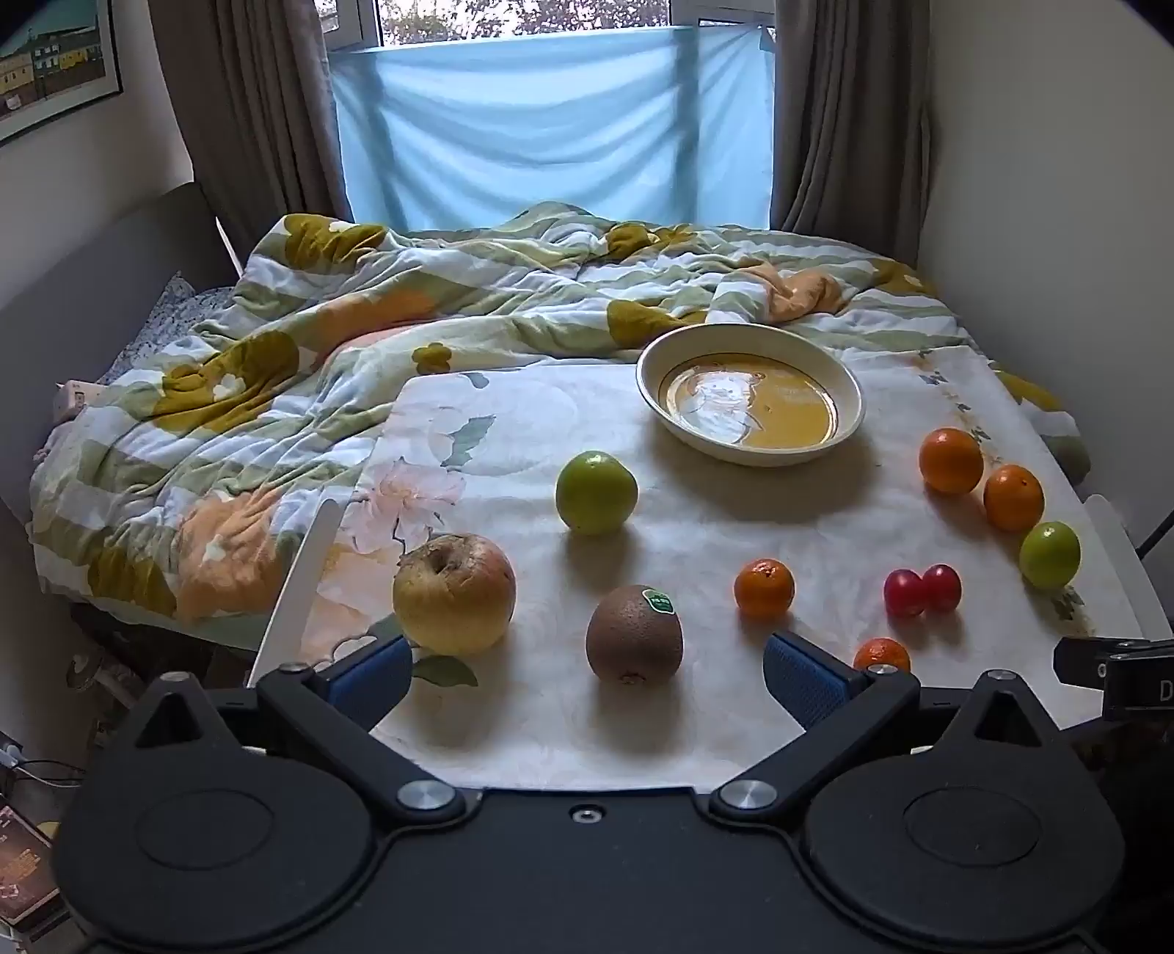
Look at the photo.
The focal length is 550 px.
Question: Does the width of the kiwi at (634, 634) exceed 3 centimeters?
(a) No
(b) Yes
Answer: (b) Yes

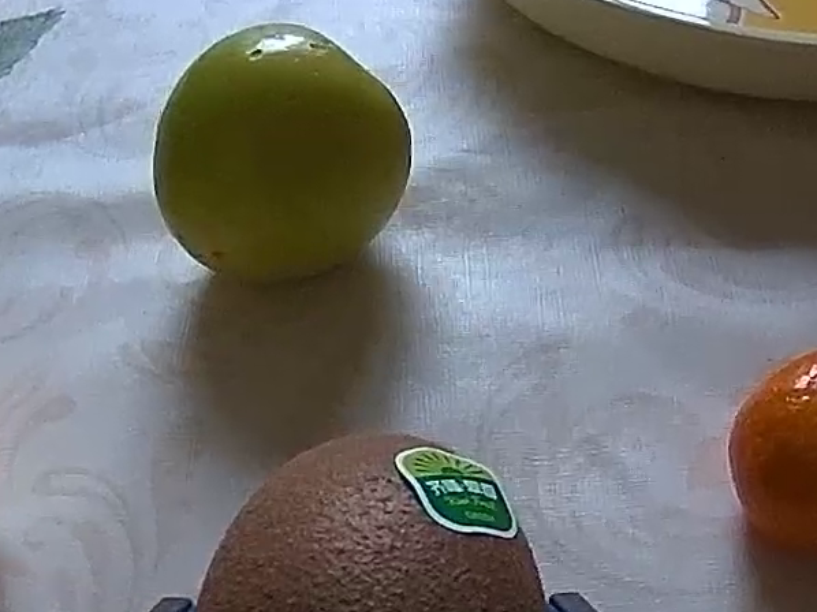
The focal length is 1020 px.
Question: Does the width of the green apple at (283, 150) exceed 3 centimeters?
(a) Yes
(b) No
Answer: (a) Yes

